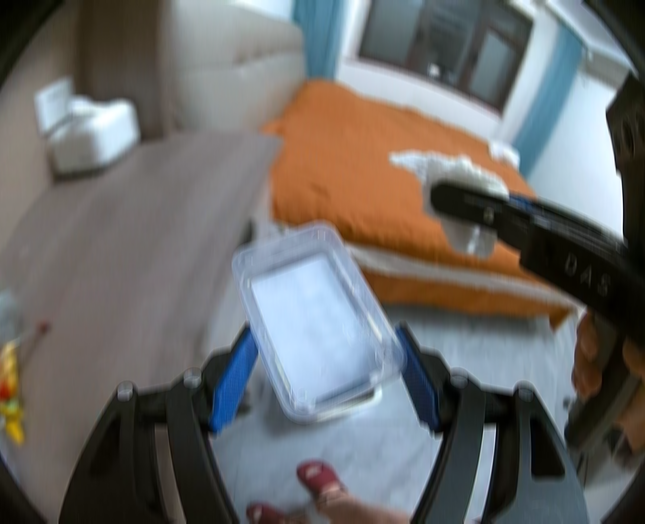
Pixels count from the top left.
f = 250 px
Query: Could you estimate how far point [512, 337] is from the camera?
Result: 1118 mm
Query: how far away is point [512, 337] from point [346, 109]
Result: 1693 mm
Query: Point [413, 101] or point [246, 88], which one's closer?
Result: point [246, 88]
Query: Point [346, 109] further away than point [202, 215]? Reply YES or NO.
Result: YES
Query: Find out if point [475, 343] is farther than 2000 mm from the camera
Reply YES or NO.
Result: NO
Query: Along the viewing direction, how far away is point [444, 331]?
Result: 1090 mm
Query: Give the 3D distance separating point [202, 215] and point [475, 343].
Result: 1315 mm
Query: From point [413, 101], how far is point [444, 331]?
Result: 2026 mm
